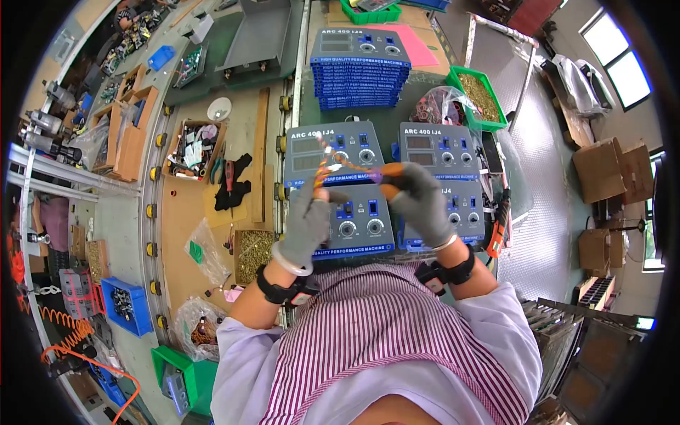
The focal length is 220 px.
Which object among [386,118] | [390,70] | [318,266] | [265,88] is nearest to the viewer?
[390,70]

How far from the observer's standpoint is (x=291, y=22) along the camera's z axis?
0.641m

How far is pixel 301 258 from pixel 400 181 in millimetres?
176

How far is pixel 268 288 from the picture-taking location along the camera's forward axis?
0.974ft

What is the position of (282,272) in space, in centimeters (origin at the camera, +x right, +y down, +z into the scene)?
(-8.0, 8.9, 29.6)

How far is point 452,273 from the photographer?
0.983 feet

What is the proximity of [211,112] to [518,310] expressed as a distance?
1.037 meters

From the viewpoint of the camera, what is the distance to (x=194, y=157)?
629mm

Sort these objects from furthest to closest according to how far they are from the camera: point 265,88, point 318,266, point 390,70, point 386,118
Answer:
point 265,88
point 386,118
point 318,266
point 390,70

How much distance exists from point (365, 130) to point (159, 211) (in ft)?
2.552

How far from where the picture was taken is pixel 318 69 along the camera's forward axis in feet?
1.409

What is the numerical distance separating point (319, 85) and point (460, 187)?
1.429 ft

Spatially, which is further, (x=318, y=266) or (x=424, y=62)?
(x=424, y=62)

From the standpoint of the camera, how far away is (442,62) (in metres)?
0.675

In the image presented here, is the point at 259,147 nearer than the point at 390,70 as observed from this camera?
No

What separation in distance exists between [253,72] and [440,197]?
2.332 ft

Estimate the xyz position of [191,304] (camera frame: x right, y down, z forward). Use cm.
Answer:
(-50.0, 32.2, 56.3)

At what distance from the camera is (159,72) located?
2.088ft

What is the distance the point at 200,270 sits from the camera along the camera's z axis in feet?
1.961

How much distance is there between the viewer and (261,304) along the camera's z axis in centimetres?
29.7

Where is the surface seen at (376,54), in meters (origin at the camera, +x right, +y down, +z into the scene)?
(0.086, -0.351, 0.396)

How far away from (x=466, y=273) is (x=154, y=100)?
1.207 m

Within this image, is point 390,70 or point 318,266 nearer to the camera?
point 390,70
